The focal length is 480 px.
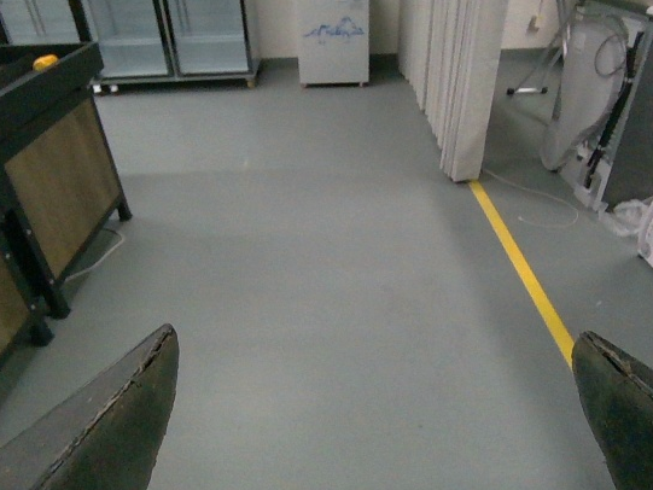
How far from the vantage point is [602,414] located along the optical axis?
0.089 metres

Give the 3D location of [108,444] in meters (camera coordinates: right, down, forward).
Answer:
(-0.034, 0.031, 0.075)

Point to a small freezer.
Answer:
(333, 9)

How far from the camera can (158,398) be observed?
0.090 m

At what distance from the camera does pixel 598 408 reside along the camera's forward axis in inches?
3.55

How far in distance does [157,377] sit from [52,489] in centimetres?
2.7

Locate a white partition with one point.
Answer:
[462, 51]

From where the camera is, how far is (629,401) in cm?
8.1

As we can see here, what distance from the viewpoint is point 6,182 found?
121.9cm

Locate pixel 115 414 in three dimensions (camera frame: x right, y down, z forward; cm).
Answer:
(-3.3, 2.7, 7.6)

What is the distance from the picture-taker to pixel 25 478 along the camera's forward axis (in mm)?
62

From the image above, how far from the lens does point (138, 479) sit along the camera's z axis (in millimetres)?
85

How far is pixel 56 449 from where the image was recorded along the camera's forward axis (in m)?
0.066
